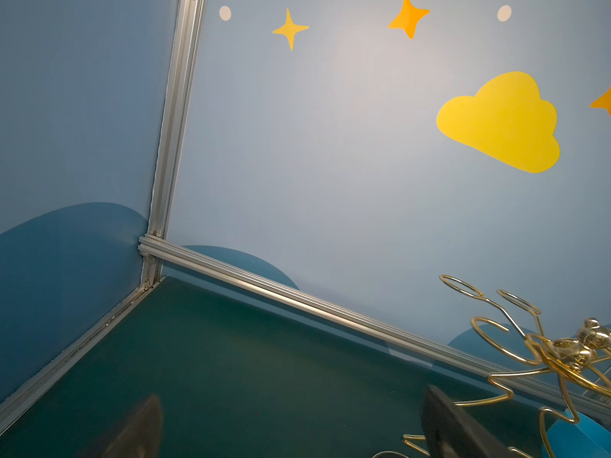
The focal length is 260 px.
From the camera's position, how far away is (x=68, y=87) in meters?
0.317

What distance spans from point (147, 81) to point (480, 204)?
2.207 feet

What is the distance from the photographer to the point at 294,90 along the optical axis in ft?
1.668

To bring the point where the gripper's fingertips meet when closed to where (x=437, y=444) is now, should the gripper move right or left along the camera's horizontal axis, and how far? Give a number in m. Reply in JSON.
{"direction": "right", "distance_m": 0.048}

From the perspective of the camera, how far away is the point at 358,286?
2.041 feet

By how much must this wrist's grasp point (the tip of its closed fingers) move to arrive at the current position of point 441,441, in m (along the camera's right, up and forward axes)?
(0.048, 0.000, -0.013)

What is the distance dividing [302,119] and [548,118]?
45.0 centimetres

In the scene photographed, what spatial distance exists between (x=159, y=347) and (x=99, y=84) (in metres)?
0.384

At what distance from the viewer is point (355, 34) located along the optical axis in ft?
1.595

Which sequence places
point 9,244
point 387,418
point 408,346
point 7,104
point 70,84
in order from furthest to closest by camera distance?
point 408,346, point 387,418, point 70,84, point 9,244, point 7,104

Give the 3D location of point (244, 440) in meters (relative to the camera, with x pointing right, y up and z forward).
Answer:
(-0.088, -0.282, 0.340)

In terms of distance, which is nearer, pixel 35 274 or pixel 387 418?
pixel 35 274

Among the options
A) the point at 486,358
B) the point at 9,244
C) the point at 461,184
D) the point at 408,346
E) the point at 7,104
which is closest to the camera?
the point at 7,104

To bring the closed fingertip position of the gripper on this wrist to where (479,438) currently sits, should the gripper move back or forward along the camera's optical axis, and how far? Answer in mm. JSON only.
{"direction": "back", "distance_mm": 23}

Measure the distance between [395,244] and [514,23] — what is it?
39.1cm

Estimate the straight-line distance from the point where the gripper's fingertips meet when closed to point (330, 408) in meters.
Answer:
0.432

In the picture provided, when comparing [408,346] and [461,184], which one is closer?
[461,184]

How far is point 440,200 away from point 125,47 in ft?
1.987

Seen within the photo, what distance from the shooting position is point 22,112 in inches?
10.66

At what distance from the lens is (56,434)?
0.266 m

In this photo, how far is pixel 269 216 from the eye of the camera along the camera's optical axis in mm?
574

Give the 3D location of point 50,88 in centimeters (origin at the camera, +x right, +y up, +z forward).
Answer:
(-29.4, 15.1, 29.5)

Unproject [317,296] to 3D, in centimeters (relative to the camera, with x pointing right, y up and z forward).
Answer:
(2.8, -15.9, 63.0)

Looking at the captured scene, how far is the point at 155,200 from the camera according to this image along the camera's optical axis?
0.545m

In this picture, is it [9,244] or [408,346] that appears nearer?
[9,244]

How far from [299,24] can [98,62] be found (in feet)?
1.055

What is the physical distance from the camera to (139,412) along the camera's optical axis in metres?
0.073
